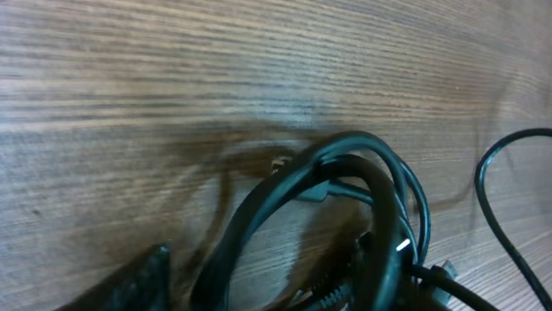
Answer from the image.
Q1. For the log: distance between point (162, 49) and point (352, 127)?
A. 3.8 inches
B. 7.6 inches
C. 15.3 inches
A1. A. 3.8 inches

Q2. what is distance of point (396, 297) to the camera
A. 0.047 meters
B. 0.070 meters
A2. B. 0.070 meters

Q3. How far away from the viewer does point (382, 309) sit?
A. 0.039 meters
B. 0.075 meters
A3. B. 0.075 meters

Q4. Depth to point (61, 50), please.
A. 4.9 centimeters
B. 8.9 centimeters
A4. B. 8.9 centimeters

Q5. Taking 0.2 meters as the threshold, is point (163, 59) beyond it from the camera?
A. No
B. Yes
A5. A. No

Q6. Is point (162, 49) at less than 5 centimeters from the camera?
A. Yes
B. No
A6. B. No

